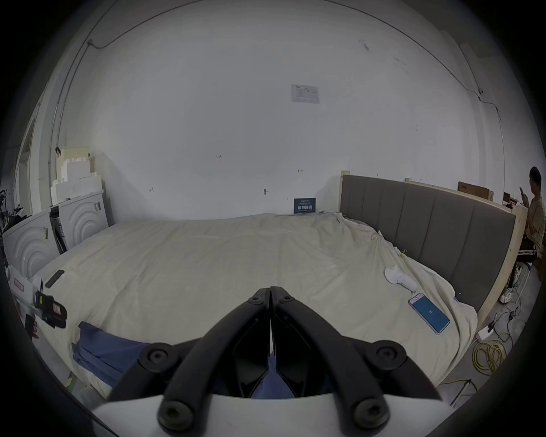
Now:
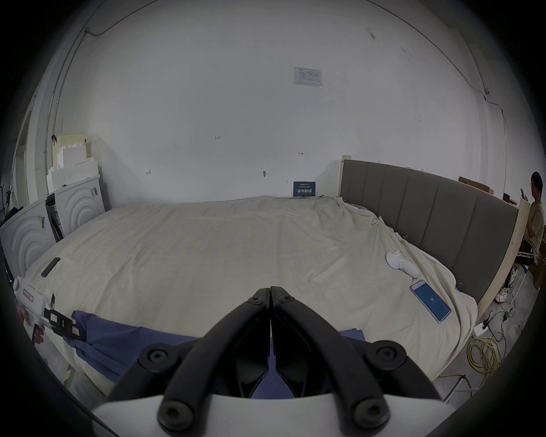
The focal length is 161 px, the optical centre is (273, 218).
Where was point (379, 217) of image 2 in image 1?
[378, 231]
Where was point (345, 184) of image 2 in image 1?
[345, 199]
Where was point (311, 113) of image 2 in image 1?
[309, 130]
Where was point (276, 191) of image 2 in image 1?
[277, 208]
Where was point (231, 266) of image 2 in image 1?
[234, 285]
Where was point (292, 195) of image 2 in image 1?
[293, 212]
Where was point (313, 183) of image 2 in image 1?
[313, 200]
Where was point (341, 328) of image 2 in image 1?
hidden
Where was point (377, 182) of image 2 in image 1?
[375, 197]
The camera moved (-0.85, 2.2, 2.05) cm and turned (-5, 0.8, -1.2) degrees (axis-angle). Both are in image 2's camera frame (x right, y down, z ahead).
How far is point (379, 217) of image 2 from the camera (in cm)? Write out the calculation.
Match in image 1: (378, 231)
Lens distortion: too large to triangulate
Estimated depth ~ 69.8 cm
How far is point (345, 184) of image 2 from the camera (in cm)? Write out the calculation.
Match in image 1: (345, 199)
Lens distortion: too large to triangulate
Estimated depth ~ 106.3 cm
